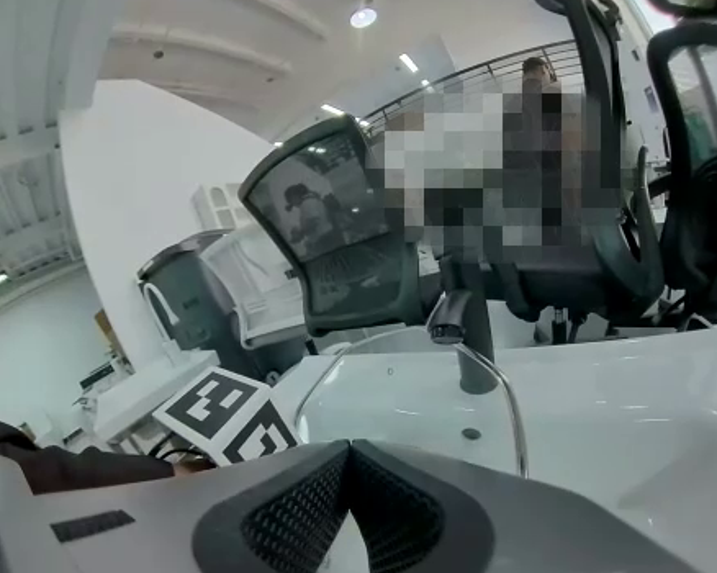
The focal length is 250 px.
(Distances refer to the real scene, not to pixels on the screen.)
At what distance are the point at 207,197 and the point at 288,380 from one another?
2611 mm

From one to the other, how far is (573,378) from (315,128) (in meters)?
0.679

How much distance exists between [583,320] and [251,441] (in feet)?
2.731

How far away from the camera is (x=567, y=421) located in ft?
0.551

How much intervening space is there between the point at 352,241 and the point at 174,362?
84.4 centimetres

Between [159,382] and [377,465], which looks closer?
[377,465]

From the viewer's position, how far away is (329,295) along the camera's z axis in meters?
0.867

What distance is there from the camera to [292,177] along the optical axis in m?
0.668

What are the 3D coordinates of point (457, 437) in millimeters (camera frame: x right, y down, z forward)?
(110, 162, 228)

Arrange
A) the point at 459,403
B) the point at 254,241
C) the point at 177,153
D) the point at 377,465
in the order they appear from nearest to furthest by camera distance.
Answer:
1. the point at 377,465
2. the point at 459,403
3. the point at 254,241
4. the point at 177,153

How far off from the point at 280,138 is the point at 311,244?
4.957 meters

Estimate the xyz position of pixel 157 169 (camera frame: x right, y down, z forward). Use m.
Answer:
(-1.992, -1.249, 2.004)

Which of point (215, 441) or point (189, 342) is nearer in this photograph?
point (215, 441)

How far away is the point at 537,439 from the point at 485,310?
14.0 centimetres

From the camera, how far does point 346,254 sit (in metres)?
0.803

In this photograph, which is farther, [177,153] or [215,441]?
[177,153]

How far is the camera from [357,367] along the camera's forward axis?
392 millimetres

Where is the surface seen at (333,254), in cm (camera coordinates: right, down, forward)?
(-8.5, -10.8, 82.8)

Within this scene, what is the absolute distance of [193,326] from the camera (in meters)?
1.175

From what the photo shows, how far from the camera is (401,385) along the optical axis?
0.312m

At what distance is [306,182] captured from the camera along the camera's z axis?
26.42 inches

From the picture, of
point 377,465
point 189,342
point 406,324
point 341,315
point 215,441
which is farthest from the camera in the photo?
point 189,342

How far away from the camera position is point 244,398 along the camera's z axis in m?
0.149
